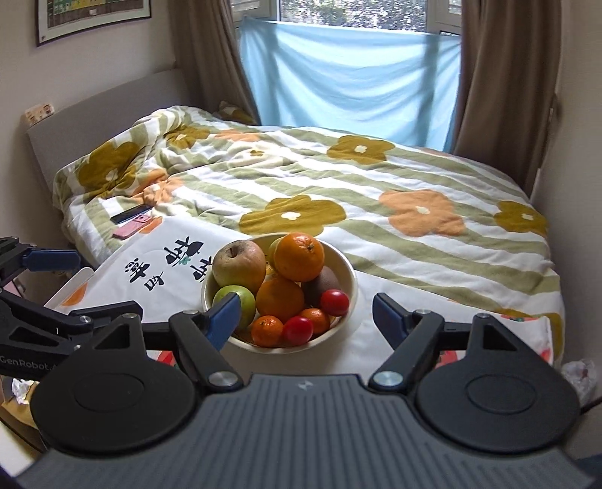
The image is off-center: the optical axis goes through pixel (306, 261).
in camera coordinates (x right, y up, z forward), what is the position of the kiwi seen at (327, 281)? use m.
(0.028, -0.061, 0.346)

